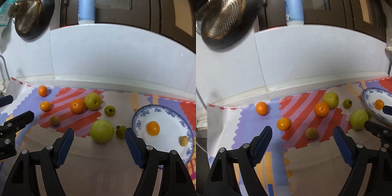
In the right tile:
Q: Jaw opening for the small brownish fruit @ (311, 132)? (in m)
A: approximately 0.028 meters
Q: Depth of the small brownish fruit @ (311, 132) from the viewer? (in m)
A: approximately 0.187 meters
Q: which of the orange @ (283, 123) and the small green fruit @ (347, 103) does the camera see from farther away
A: the small green fruit
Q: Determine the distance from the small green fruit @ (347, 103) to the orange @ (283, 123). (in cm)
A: approximately 18.6 centimeters
